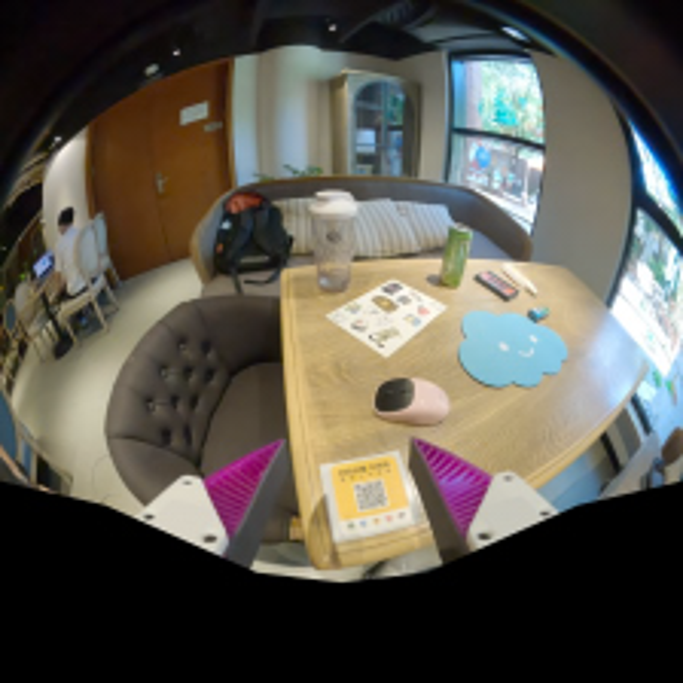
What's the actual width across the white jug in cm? approximately 8.4 cm
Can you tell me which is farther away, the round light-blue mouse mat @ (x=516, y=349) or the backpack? the backpack
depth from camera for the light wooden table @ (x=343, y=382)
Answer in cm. approximately 39.9 cm
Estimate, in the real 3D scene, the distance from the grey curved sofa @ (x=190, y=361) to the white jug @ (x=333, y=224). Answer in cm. approximately 48.4 cm
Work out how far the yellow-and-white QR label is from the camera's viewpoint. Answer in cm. approximately 27.8 cm
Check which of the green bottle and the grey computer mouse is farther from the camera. the green bottle
